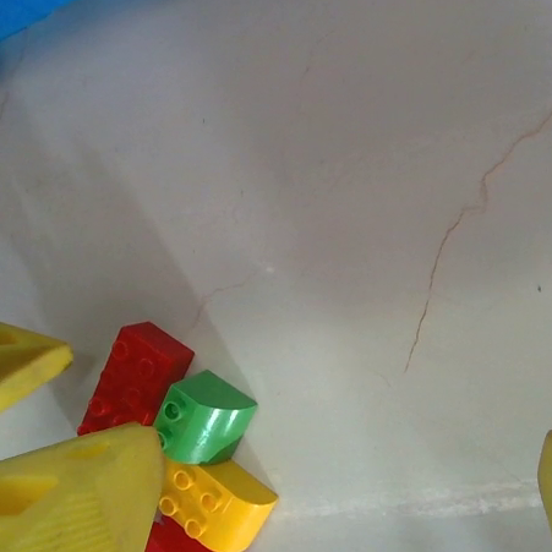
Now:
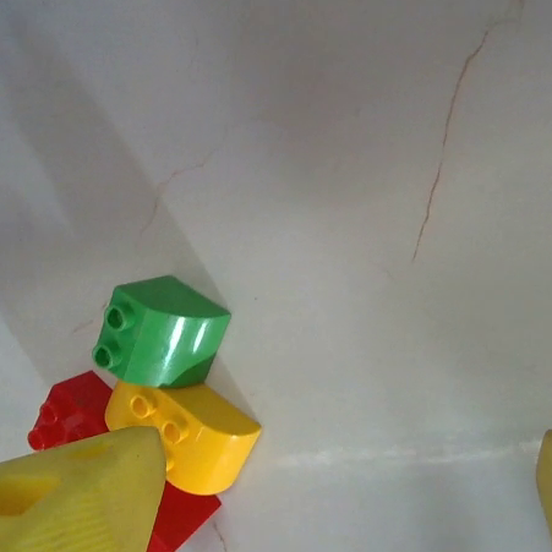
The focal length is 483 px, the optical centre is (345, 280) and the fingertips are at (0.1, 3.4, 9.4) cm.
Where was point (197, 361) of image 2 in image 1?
[228, 443]
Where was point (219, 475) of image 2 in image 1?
[241, 538]
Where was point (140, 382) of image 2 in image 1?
[184, 460]
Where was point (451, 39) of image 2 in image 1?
[436, 215]
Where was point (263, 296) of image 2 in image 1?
[284, 392]
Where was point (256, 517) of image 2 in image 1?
out of view
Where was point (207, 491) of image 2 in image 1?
[229, 551]
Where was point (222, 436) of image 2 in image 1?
[246, 505]
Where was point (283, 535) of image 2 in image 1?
out of view
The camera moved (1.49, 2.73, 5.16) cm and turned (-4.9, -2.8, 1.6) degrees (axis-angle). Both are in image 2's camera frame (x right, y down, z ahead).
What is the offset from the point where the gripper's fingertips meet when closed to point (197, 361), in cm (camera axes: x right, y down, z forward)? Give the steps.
In image 1: (228, 443)
Lens distortion: small
Corrected for the turn = (228, 443) rotated by (4.9, 2.8, -1.6) degrees = (259, 400)
Parallax in x = 259 − 197 = 62 px
Pixels from centre = 259 − 345 = -86 px
Depth = (focal length × move right − pixels from centre × move ahead) ÷ parallax = (483 × 1.49 − (-86) × 5.16) ÷ 62 = (719.67 − (-443.76)) ÷ 62 = 1163.43 ÷ 62 = 18.8 cm
Right of the camera = (x − centre x) × depth ÷ focal length = (197 − 345) × 18.8 ÷ 483 = -5.8 cm
Down from the camera = (y − centre y) × depth ÷ focal length = (361 − 280) × 18.8 ÷ 483 = 3.2 cm
Offset = (right, down, depth) − fingertips = (-5.8, 3.2, 18.8) − (0.1, 3.4, 9.4) = (-5.9, -0.2, 9.4) cm
Would the fingertips close on that exact spot? no
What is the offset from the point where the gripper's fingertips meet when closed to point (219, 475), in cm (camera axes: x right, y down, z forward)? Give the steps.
In image 1: (241, 538)
Lens distortion: small
Corrected for the turn = (241, 538) rotated by (4.9, 2.8, -1.6) degrees = (275, 487)
Parallax in x = 275 − 219 = 56 px
Pixels from centre = 275 − 345 = -70 px
Depth = (focal length × move right − pixels from centre × move ahead) ÷ parallax = (483 × 1.49 − (-70) × 5.16) ÷ 56 = (719.67 − (-361.2)) ÷ 56 = 1080.87 ÷ 56 = 19.3 cm
Right of the camera = (x − centre x) × depth ÷ focal length = (219 − 345) × 19.3 ÷ 483 = -5.0 cm
Down from the camera = (y − centre y) × depth ÷ focal length = (475 − 280) × 19.3 ÷ 483 = 7.8 cm
Offset = (right, down, depth) − fingertips = (-5.0, 7.8, 19.3) − (0.1, 3.4, 9.4) = (-5.1, 4.4, 9.9) cm
Would the fingertips close on that exact spot? no
